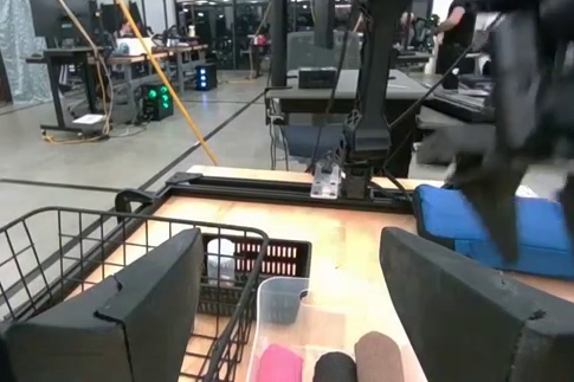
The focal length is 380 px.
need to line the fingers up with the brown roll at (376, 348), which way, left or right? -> right
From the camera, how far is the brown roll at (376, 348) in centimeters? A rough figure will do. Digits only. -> 33
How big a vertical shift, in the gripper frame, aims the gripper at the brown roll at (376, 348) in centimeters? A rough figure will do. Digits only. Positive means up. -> -20
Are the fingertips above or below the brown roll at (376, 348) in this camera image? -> above
